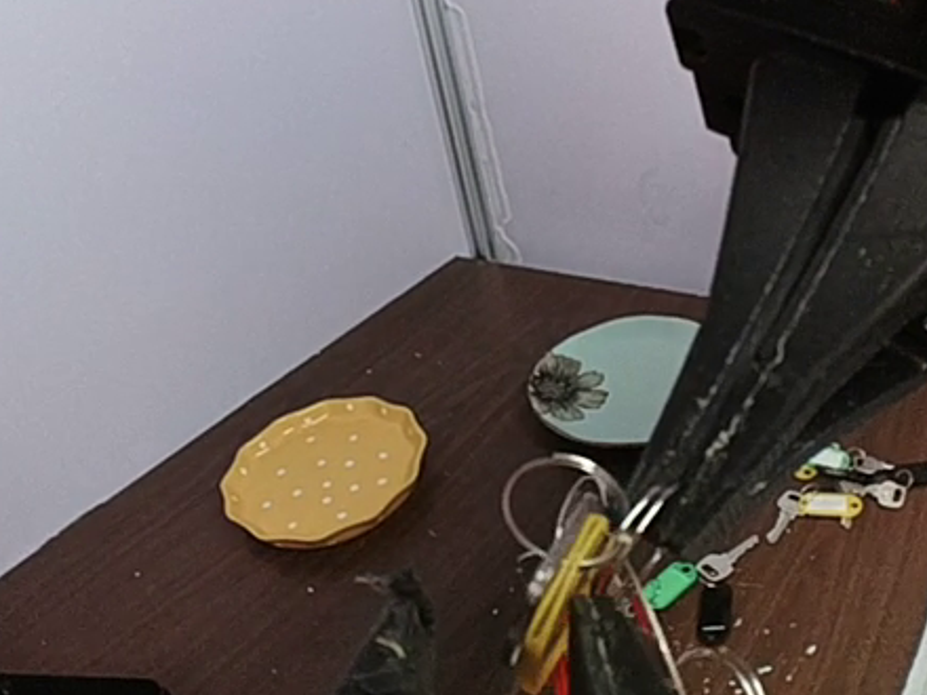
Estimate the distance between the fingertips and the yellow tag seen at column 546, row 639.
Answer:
approx. 0.8 centimetres
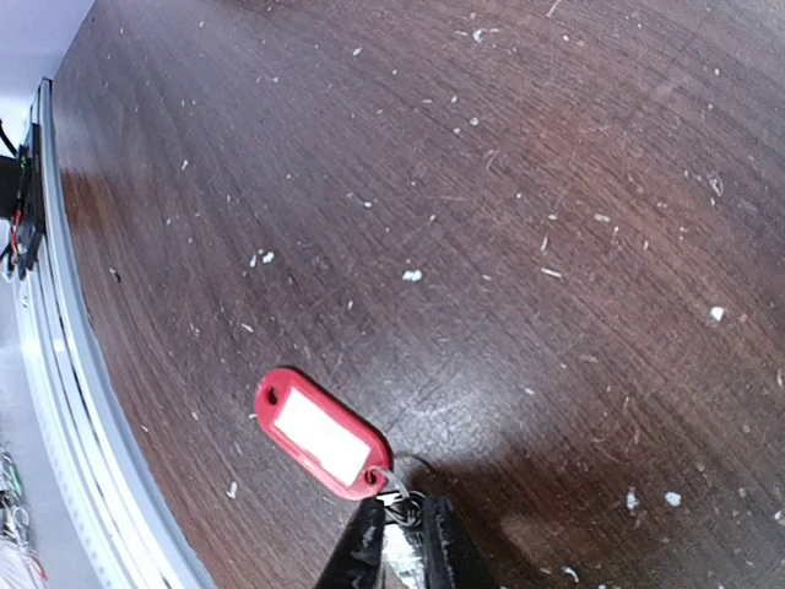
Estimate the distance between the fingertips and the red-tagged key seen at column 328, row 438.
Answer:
approx. 3.1 centimetres
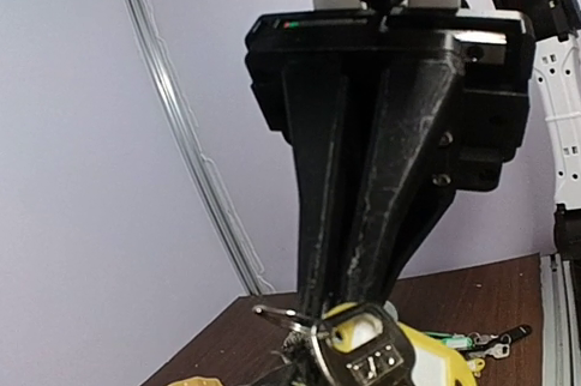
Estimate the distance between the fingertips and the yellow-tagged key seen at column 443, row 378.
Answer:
approx. 3.1 centimetres
